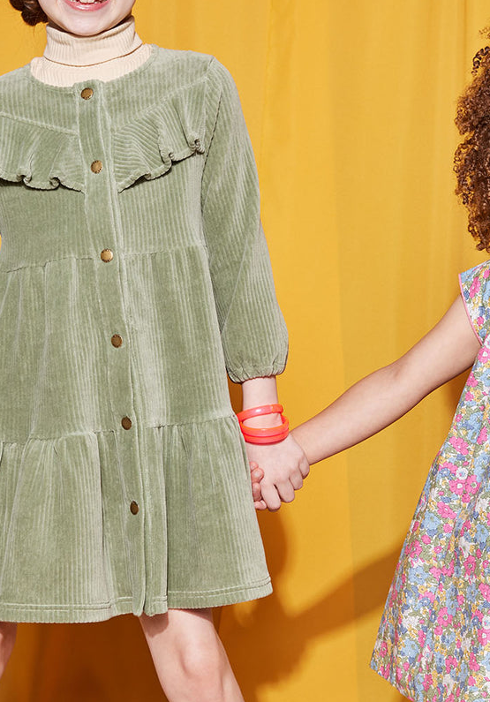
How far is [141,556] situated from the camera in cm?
147

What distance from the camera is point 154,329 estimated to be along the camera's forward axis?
1.53 meters

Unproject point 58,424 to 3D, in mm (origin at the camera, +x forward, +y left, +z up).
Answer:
(1509, 230, -91)

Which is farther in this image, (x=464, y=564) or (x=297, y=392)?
(x=297, y=392)

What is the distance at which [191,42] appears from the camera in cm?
220

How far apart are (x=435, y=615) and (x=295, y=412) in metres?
0.70

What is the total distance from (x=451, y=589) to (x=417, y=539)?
8 centimetres

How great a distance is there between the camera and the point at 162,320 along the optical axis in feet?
5.03

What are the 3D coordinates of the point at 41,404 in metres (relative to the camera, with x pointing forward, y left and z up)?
(1.52, 0.25, -0.07)

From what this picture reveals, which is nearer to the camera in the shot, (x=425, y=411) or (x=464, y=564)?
(x=464, y=564)

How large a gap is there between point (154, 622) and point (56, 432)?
0.27 metres

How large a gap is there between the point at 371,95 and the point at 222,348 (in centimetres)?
82

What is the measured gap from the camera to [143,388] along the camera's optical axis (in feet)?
4.91

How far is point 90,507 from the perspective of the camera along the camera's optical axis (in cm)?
148

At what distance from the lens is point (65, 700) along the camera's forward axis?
7.17 ft

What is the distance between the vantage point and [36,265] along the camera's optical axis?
1.56m

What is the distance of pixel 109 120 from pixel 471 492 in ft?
2.19

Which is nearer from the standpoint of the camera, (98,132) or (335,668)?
(98,132)

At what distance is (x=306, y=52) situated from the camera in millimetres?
2223

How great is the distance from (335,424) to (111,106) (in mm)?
516

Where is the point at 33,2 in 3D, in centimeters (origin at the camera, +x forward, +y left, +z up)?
(165, 28, 46)
